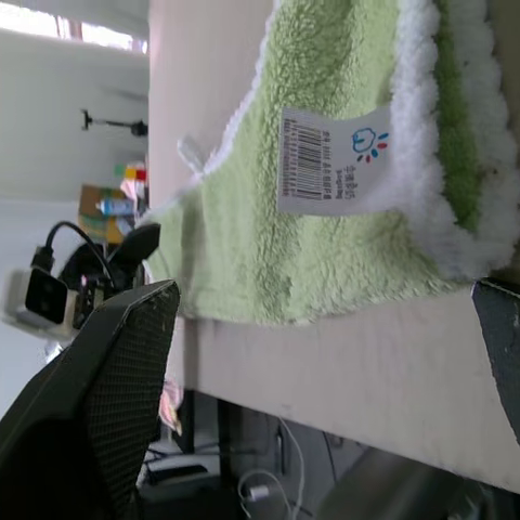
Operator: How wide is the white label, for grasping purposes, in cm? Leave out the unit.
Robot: 3.0
